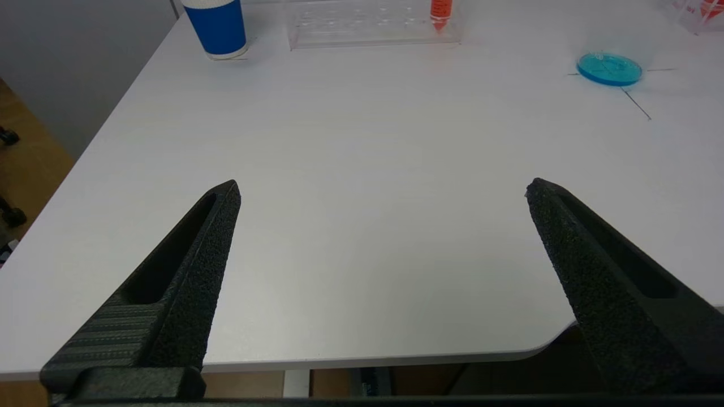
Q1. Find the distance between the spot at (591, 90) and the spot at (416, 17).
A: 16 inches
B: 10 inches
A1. B

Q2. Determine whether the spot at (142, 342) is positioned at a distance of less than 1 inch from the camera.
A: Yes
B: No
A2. B

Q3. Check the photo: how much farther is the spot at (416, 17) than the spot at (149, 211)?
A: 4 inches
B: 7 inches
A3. B

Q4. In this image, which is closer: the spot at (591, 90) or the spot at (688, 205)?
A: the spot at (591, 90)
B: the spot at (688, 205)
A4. B

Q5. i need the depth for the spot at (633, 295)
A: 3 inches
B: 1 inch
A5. A

